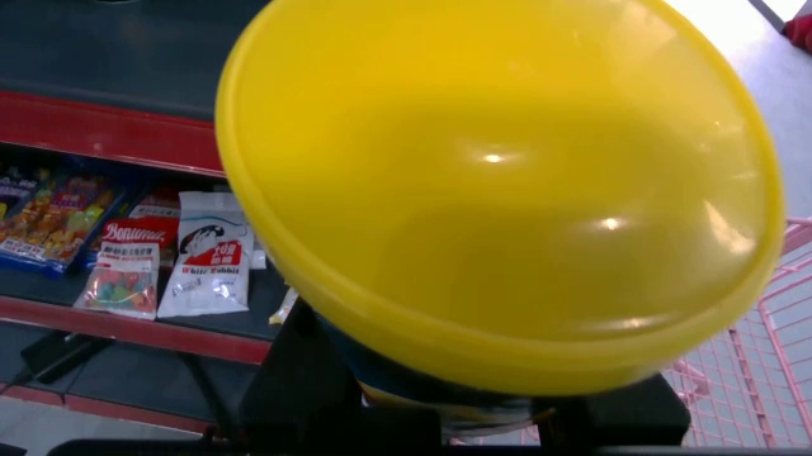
If the robot turns its camera a little to the right, does the white packet seen at [207, 289] move toward the middle of the view?
No.
Which would a tape measure from the camera show a bigger reading for, the white packet seen at [207, 289] or the red shelf lip?
The white packet.
Which thirds line would the white packet seen at [207, 289] have to cross the centre of the frame to reach: left or right?
Right.
